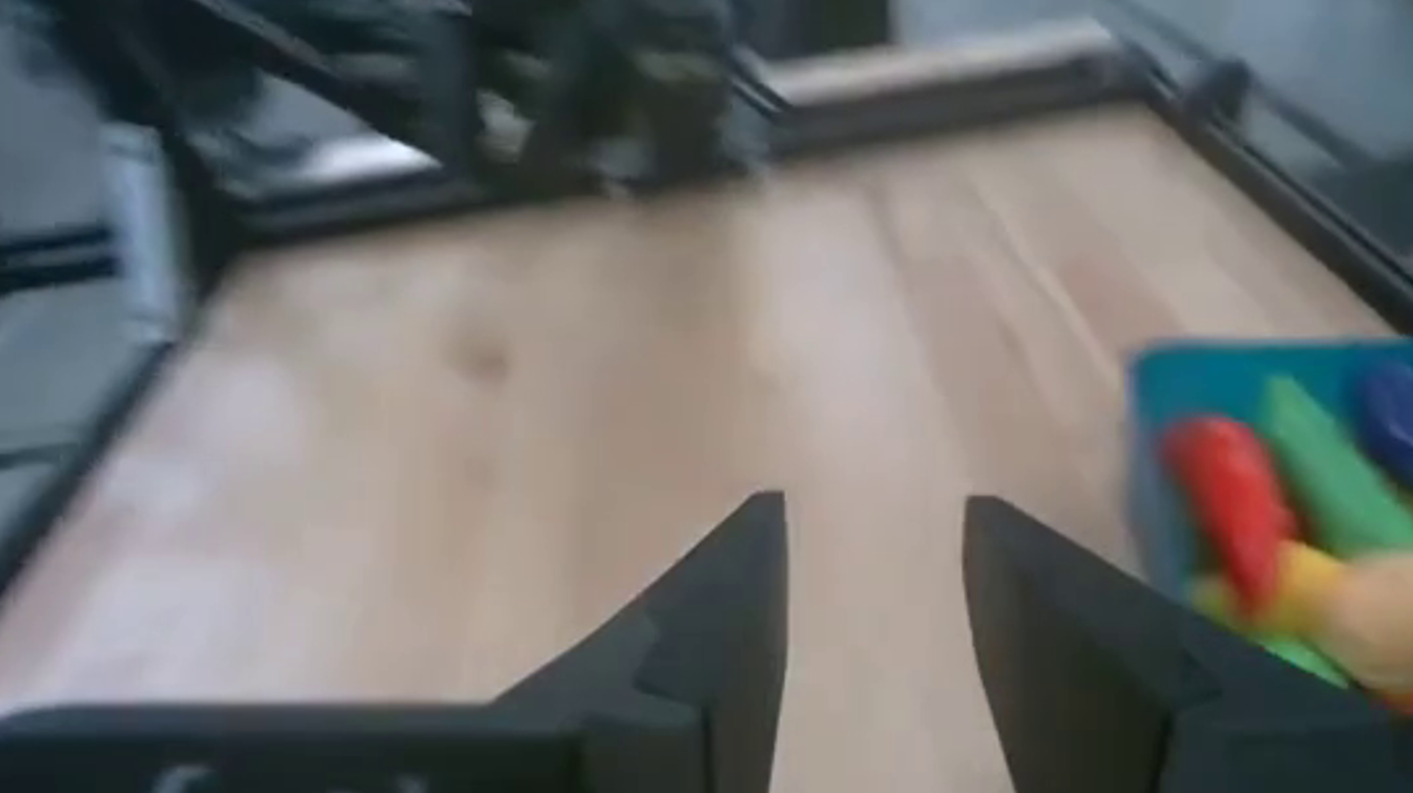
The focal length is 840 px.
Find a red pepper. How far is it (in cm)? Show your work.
Position in the image: (1218, 460)
Edge pixels: (1199, 526), (1278, 485)
Apparent size = √((1278 - 1199)² + (526 - 485)²) = 89 px
True size ≈ 2.9 cm
Distance from the camera = focal length × true size / apparent size = 840 × 2.9 / 89 = 27.4 cm
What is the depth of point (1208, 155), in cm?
58.2
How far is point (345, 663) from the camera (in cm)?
35.8
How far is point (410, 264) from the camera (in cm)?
60.9
